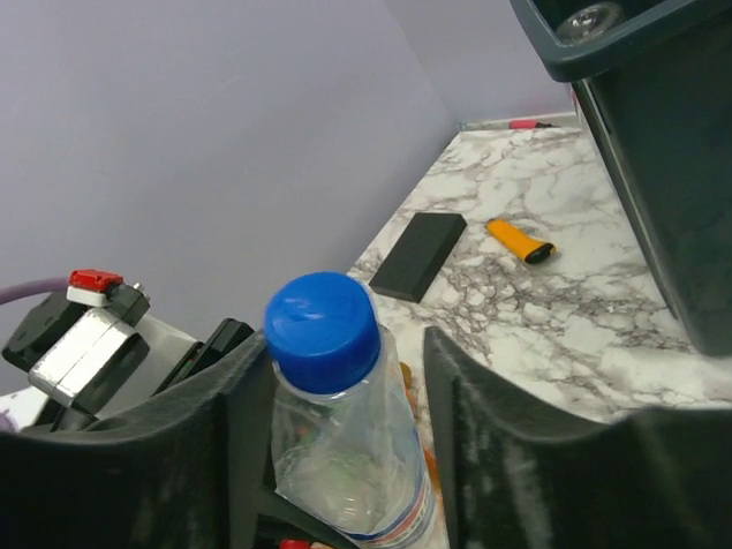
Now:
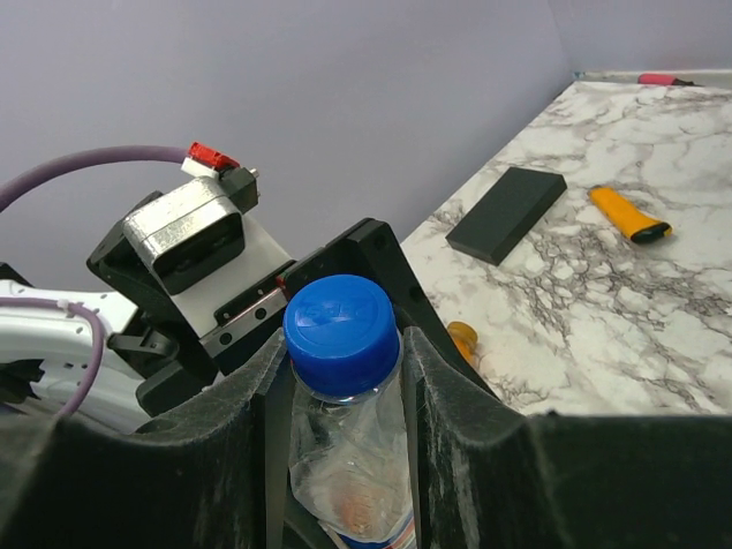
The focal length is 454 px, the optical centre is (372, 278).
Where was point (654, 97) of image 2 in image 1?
[523, 139]
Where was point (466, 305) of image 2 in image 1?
[396, 343]
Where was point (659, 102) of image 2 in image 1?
[528, 142]
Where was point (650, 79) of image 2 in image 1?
[518, 124]
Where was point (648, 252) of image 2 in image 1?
[541, 269]
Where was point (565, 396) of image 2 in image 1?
hidden
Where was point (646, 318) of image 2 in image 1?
[549, 327]
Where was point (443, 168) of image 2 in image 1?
[357, 222]
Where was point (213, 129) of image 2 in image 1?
[129, 215]
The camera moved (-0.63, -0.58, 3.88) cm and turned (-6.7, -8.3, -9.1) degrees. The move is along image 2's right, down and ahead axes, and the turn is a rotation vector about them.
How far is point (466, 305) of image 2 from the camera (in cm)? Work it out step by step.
Match in image 1: (396, 343)
Lens distortion: small
Corrected for the turn = (396, 343) rotated by (6.7, 8.3, 9.1) degrees = (456, 298)
Parallax in x = 456 - 466 = -10 px
Pixels from centre = 456 - 372 = 84 px
Depth = (focal length · move right - pixels from centre · move ahead) / parallax = (454 · (-0.63) - 84 · 3.88) / (-10) = (-286.02 - 325.92) / (-10) = -611.94 / (-10) = 61.2 cm
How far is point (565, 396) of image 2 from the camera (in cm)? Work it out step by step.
Match in image 1: hidden, so can't triangulate
Depth ≈ 45.3 cm
